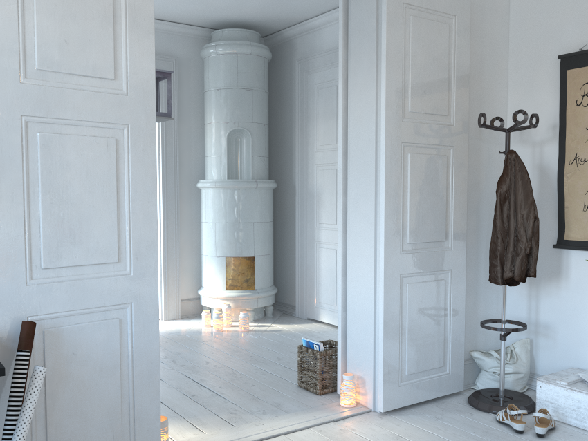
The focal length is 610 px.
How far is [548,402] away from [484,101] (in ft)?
5.96

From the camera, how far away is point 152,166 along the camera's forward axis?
253 centimetres

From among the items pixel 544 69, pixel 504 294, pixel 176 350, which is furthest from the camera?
pixel 176 350

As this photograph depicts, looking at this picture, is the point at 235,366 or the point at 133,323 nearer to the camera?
the point at 133,323

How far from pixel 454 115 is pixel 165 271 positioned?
332cm

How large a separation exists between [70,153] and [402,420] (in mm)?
2167

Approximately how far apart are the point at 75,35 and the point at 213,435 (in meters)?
1.95

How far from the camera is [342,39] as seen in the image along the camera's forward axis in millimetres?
3524

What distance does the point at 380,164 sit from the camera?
3.33 meters

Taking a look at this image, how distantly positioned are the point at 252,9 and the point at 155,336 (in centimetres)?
365

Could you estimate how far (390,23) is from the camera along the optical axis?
3245 millimetres

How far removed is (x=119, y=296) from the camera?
96.2 inches

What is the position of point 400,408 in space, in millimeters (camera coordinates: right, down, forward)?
(602, 1063, 3435)

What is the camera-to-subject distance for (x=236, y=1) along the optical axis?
5.14 meters

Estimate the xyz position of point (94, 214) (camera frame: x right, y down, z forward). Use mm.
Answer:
(-770, -22, 2362)

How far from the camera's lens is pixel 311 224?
580 centimetres

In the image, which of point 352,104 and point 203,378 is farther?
point 203,378

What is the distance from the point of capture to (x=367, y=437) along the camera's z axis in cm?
303

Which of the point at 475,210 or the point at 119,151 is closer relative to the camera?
the point at 119,151

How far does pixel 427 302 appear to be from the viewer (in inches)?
137

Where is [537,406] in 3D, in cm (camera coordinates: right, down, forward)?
(134, 102, 335)

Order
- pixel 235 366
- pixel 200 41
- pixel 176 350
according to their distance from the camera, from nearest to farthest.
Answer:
pixel 235 366 < pixel 176 350 < pixel 200 41

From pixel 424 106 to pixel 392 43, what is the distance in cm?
40
